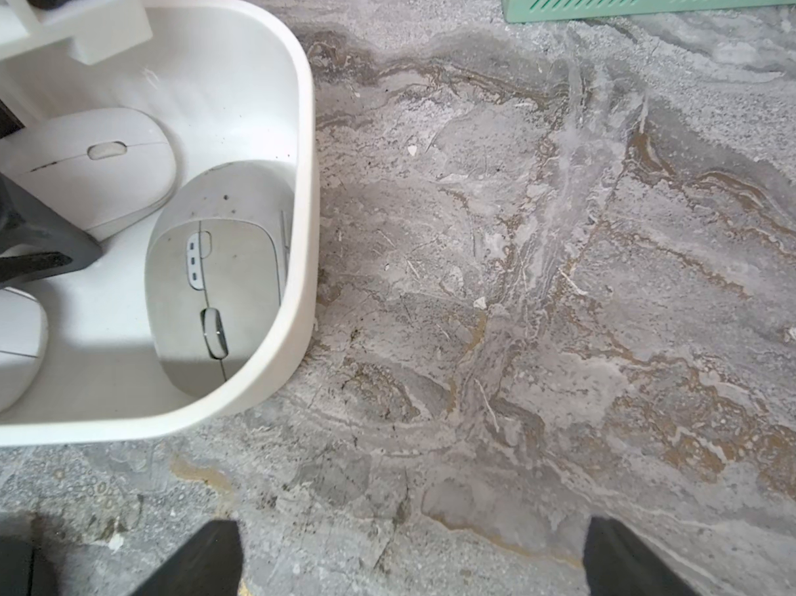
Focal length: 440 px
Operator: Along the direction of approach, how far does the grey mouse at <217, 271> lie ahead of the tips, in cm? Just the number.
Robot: 9.7
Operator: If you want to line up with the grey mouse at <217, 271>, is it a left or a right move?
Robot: left
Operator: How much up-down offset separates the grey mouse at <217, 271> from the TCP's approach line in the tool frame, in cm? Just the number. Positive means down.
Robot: -1.6
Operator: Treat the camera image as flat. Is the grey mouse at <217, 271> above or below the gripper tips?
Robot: above
